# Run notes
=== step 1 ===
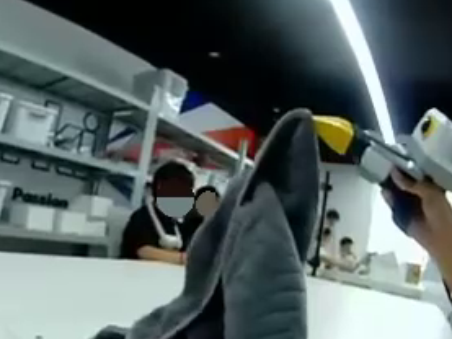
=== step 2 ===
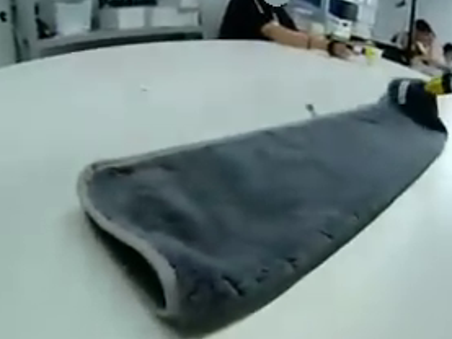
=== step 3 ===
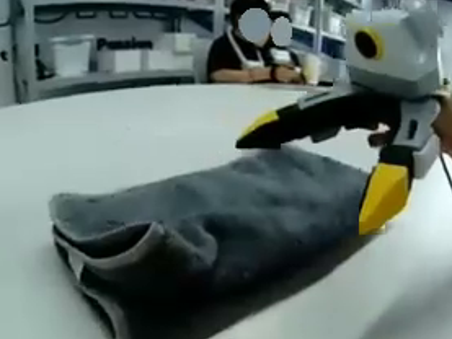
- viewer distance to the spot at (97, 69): 2.53 metres
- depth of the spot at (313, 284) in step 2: 0.22 metres
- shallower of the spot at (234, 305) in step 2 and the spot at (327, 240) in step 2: The spot at (234, 305) in step 2
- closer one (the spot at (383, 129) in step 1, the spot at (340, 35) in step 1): The spot at (340, 35) in step 1
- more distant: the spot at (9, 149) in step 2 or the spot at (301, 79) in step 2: The spot at (301, 79) in step 2
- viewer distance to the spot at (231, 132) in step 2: 0.43 metres
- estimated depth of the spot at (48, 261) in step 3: 0.26 metres
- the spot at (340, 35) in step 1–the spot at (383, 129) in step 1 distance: 1.96 metres
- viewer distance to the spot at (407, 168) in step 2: 0.38 metres
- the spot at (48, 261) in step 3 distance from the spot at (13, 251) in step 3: 0.04 metres
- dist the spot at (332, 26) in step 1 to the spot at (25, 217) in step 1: 3.05 metres
